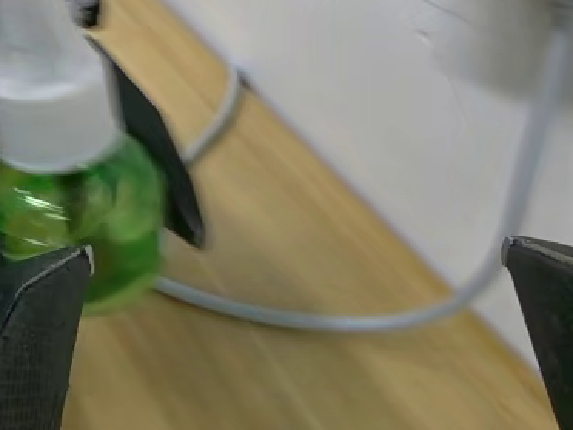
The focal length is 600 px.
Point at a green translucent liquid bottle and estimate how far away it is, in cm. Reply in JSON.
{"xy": [107, 205], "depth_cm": 14.3}
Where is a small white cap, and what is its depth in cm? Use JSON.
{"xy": [45, 87], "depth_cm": 12.8}
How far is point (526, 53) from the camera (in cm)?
23.0
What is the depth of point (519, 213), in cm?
25.6
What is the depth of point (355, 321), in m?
0.31
